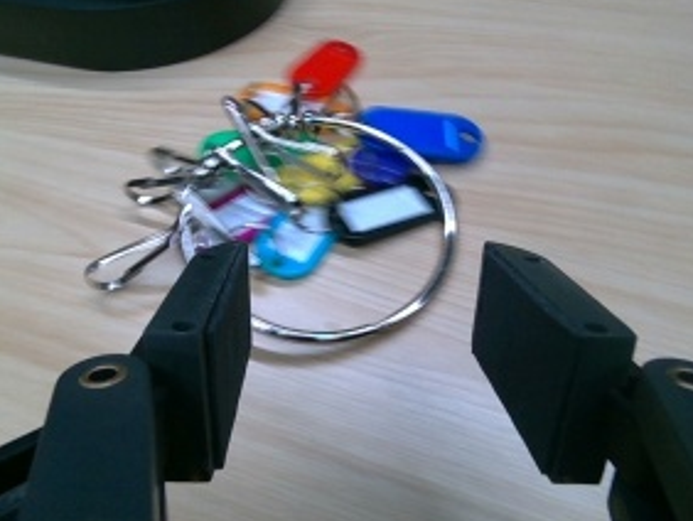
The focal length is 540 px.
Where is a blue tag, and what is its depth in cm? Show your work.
Pixel: (438, 136)
Endpoints: (378, 129), (480, 142)
Size in the image = sqrt((480 - 378)^2 + (142 - 129)^2) = 103 px
Actual size: about 3.9 cm
Depth = focal length * actual size / size in the image = 540 * 3.9 / 103 = 20.4 cm
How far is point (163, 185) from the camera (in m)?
0.20
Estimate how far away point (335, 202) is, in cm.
18.2
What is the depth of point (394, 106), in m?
0.22
